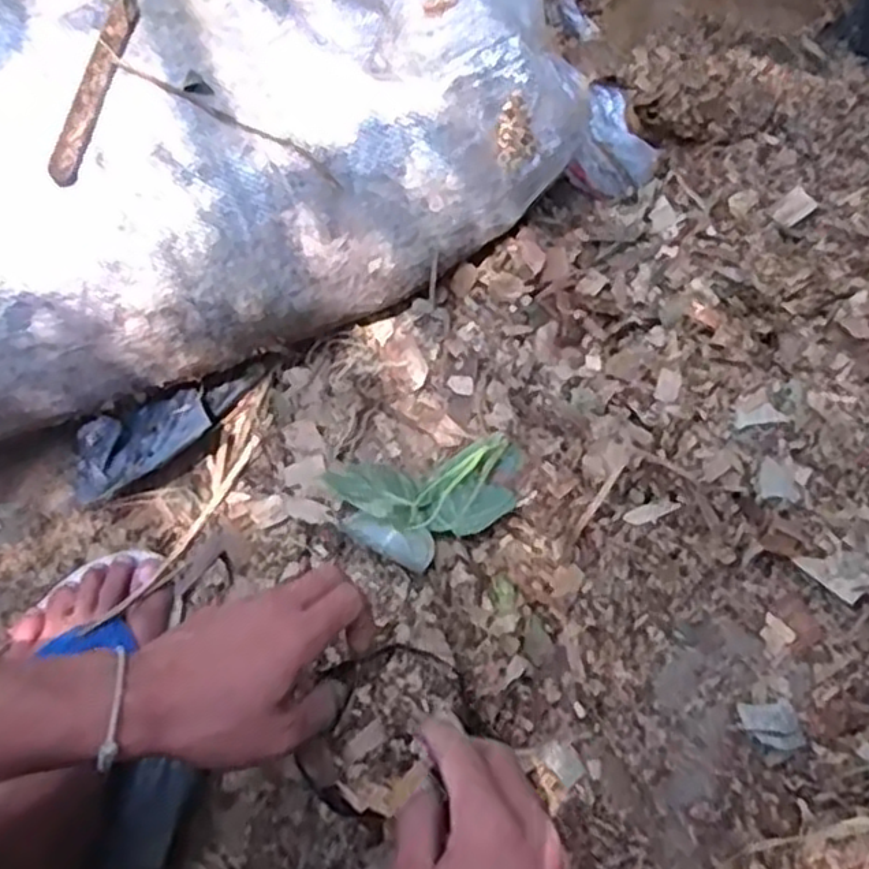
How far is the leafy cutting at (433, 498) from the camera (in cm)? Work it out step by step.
Edge pixels: (340, 526), (516, 492)
True size ≈ 12.9 cm
Size in pixels = √((516 - 340)² + (526 - 492)²) = 179 px
Focal length ≈ 880 px
Depth = focal length · true size / size in pixels = 880 · 12.9 / 179 = 63.4 cm
